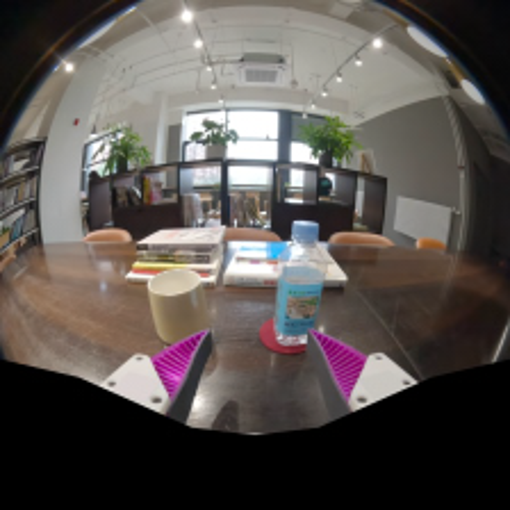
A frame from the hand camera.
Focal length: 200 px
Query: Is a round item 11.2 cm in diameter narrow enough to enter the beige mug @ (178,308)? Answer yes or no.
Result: No
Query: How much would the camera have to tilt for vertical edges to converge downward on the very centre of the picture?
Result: 71°
